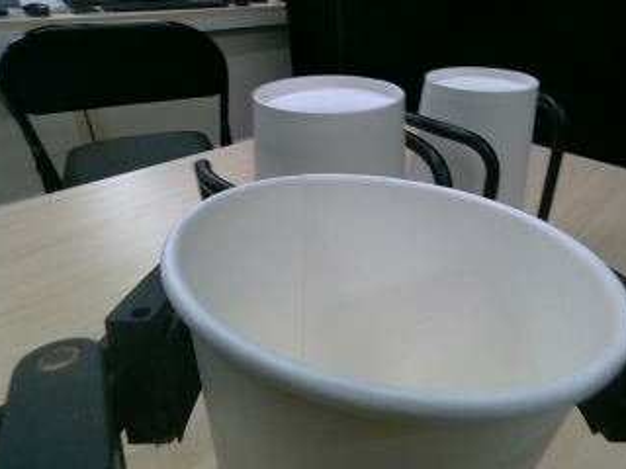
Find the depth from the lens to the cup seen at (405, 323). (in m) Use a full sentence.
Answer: In camera coordinates, the cup seen at (405, 323) has a depth of 0.10 m.
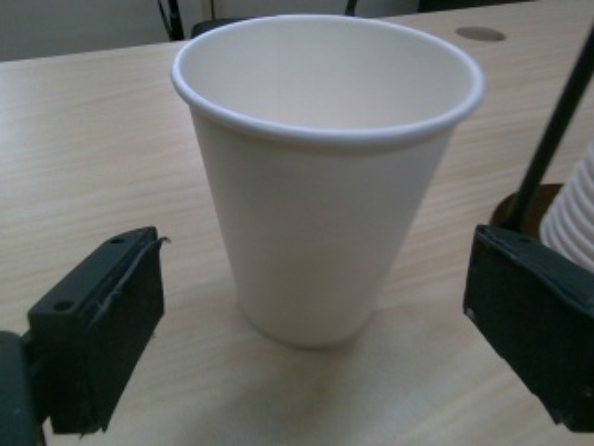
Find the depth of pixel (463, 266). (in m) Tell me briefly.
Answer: In camera coordinates, pixel (463, 266) has a depth of 0.18 m.
